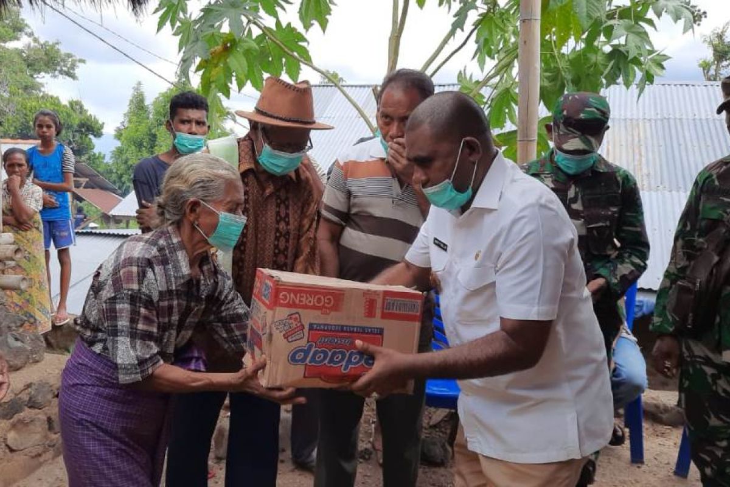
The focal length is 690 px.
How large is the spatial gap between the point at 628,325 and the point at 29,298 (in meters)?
4.70

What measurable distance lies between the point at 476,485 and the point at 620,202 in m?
1.53

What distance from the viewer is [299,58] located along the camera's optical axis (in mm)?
3904

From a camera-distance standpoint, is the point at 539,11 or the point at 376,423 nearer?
the point at 539,11

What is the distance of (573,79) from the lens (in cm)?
364

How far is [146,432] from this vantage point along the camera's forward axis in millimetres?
2262

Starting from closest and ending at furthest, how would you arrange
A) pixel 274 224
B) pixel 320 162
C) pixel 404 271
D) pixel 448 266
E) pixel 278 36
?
pixel 448 266, pixel 404 271, pixel 274 224, pixel 278 36, pixel 320 162

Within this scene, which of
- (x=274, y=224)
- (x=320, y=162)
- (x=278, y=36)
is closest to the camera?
(x=274, y=224)

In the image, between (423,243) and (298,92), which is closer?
(423,243)

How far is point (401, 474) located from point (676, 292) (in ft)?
4.22

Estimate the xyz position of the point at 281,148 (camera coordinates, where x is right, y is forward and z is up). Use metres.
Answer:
(-0.33, 2.71, 0.37)

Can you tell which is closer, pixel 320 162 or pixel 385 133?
pixel 385 133

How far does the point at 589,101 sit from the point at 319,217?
1283 millimetres

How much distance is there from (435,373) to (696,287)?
120 cm

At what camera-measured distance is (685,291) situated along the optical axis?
250cm

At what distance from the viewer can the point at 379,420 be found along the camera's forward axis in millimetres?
2811

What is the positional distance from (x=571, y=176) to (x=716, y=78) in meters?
15.5

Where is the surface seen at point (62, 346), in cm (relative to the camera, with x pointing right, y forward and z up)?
(-283, 649, -96)

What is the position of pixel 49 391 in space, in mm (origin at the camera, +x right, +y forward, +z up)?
(-1996, 4379, -933)

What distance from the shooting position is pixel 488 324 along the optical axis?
6.05ft

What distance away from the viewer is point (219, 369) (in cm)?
261

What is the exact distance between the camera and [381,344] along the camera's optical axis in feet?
6.53

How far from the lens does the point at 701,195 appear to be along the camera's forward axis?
255 cm
